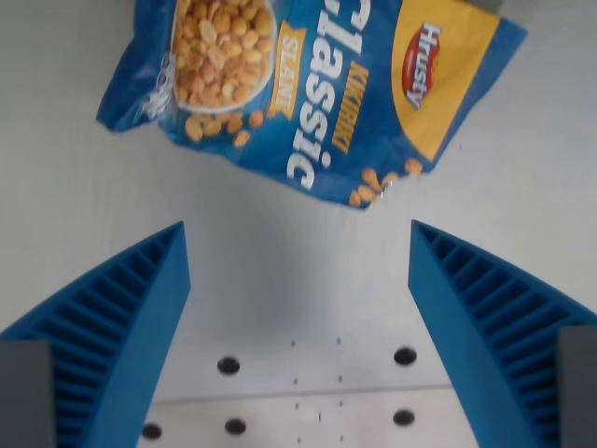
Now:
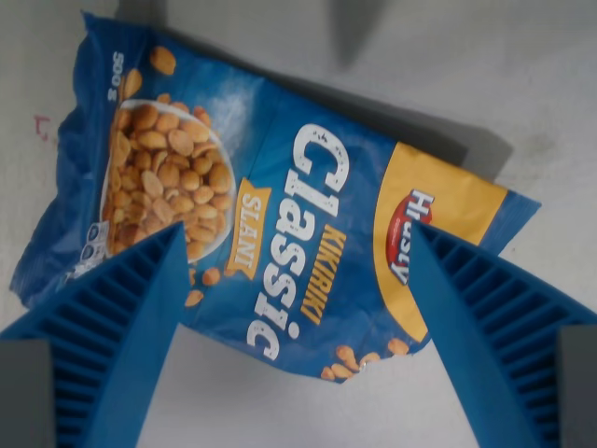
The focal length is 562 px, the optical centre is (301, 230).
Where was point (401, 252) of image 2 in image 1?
[415, 81]
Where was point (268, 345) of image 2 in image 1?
[305, 175]
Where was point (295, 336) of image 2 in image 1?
[327, 165]
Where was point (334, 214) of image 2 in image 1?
[358, 51]
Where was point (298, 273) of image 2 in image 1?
[328, 109]
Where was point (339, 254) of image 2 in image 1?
[362, 89]
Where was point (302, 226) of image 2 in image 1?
[332, 64]
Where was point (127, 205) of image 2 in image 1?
[187, 53]
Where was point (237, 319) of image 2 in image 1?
[278, 155]
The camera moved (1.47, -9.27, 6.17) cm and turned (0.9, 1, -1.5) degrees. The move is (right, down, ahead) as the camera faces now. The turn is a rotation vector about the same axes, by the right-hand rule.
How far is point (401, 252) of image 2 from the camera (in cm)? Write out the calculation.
In image 1: (415, 81)
Lens distortion: small
Corrected for the turn = (415, 81) rotated by (-0.9, -1, 1.5) degrees = (408, 94)
Disparity in y = 94 - 252 = -158 px
Pixels from centre = 94 - 230 = -136 px
Depth = (focal length * move down - pixels from centre * move ahead) / disparity = (562 * (-9.27) - (-136) * 6.17) / (-158) = (-5209.74 - (-839.12)) / (-158) = -4370.62 / (-158) = 27.7 cm
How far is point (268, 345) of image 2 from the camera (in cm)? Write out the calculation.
In image 1: (305, 175)
Lens distortion: small
Corrected for the turn = (305, 175) rotated by (-0.9, -1, 1.5) degrees = (297, 184)
Disparity in y = 184 - 345 = -161 px
Pixels from centre = 184 - 230 = -46 px
Depth = (focal length * move down - pixels from centre * move ahead) / disparity = (562 * (-9.27) - (-46) * 6.17) / (-161) = (-5209.74 - (-283.82)) / (-161) = -4925.92 / (-161) = 30.6 cm
